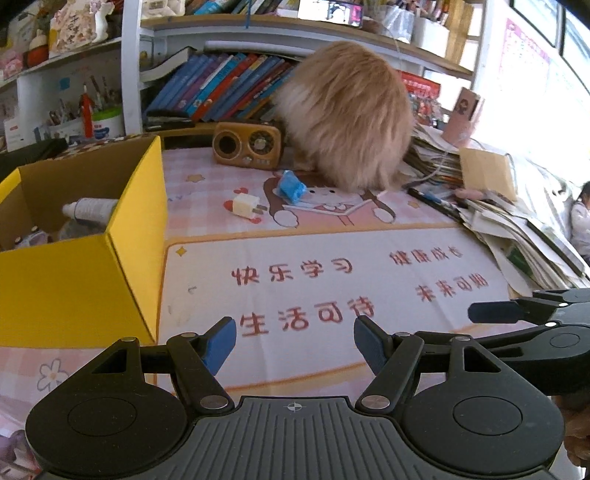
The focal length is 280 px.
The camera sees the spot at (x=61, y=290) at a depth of 14.9cm.
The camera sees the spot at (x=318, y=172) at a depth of 51.4cm.
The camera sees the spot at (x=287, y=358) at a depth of 21.8cm.
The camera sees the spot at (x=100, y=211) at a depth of 22.9cm.
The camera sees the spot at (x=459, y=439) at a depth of 4.1cm.
